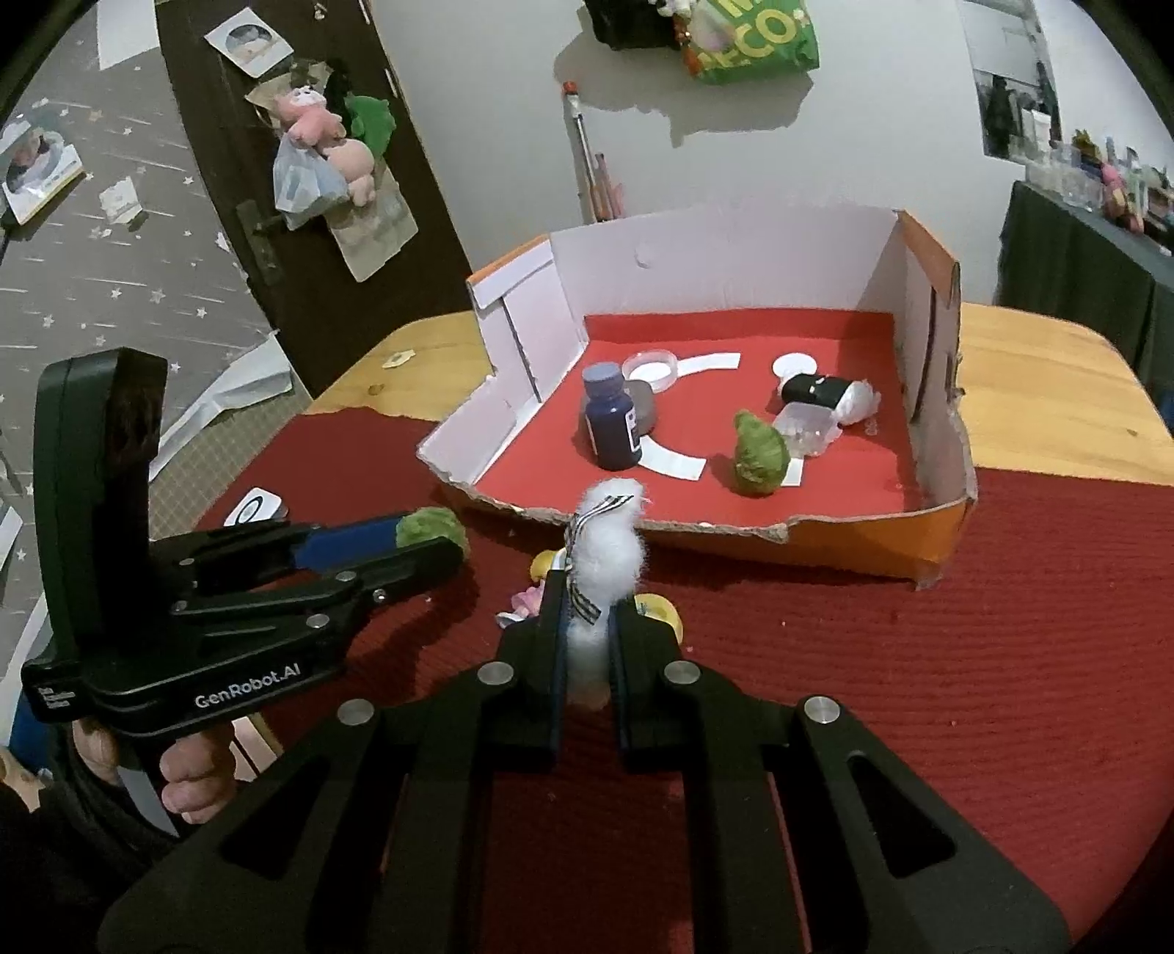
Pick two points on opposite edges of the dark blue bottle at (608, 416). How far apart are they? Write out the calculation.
Real span ≈ 2.7 cm
Edges: (586, 421), (634, 411)
Span in the image = √((634 − 586)² + (421 − 411)²) = 49 px
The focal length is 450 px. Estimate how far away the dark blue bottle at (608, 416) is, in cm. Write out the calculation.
Distance from the camera = focal length × real span ÷ span in the image = 450 × 2.7 ÷ 49 = 24.8 cm
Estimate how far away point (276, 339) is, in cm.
94.3
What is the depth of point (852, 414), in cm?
22.2
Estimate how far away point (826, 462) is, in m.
0.217
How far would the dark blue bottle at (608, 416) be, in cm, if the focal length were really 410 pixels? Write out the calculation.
Distance from the camera = focal length × real span ÷ span in the image = 410 × 2.7 ÷ 49 = 22.6 cm
